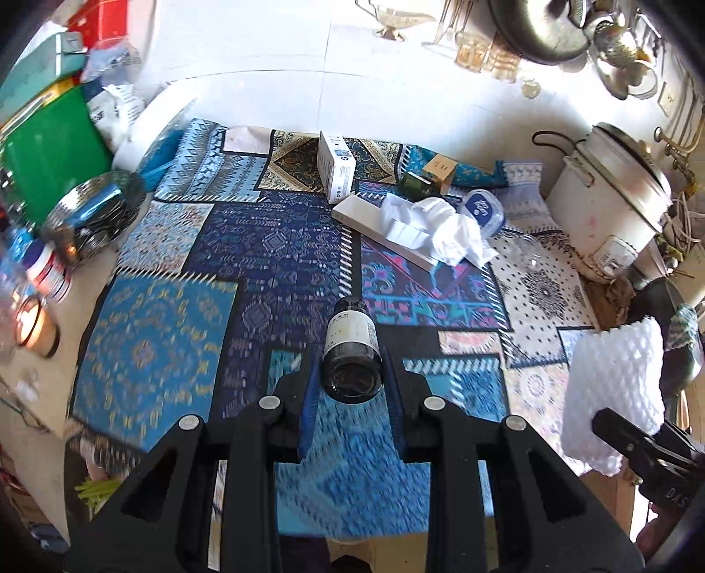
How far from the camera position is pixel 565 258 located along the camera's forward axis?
0.40 m

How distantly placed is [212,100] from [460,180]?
0.50m

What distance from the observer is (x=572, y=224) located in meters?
0.37

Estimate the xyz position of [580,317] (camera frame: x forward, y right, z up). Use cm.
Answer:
(33.6, 38.2, -5.6)

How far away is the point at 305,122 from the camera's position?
42.2 cm

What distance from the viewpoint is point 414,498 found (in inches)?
7.04

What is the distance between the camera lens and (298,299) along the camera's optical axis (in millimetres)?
282

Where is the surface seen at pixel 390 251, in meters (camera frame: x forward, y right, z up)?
(0.347, 0.048, 0.043)

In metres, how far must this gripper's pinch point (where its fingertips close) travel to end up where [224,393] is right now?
0.15

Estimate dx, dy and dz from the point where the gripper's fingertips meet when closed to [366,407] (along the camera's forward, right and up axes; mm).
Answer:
(96, 12, -76)

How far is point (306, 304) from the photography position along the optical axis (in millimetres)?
280

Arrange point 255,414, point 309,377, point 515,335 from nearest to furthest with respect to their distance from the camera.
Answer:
point 255,414 → point 309,377 → point 515,335

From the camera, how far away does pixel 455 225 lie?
300 millimetres

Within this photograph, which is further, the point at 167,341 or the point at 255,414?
the point at 167,341

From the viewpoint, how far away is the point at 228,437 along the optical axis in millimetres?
66

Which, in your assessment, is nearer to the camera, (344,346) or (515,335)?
(344,346)

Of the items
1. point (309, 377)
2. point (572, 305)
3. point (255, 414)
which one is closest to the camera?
point (255, 414)

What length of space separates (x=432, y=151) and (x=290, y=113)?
0.893 ft

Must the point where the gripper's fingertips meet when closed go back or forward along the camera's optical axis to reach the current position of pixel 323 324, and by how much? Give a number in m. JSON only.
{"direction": "forward", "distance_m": 0.139}

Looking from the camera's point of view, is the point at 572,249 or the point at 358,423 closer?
the point at 358,423

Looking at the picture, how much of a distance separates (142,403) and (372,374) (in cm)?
23.7

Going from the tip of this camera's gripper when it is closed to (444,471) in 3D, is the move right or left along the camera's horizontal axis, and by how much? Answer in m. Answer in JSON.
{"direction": "right", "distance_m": 0.022}

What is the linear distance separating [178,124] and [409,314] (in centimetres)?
51.6

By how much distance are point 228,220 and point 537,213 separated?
1.666 ft

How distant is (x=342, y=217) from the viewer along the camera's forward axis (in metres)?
0.35

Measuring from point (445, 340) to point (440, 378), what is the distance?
0.05 metres

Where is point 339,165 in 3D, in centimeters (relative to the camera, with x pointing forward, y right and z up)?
(33.5, -1.9, 15.7)
